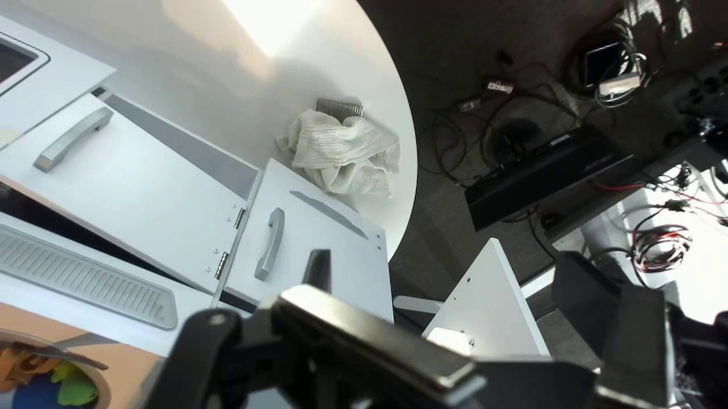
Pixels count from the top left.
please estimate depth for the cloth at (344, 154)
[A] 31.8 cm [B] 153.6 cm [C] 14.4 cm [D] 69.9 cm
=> [D] 69.9 cm
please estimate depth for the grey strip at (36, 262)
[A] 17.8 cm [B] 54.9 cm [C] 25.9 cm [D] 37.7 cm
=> [D] 37.7 cm
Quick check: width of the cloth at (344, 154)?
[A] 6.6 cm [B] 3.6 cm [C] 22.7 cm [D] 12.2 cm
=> [D] 12.2 cm
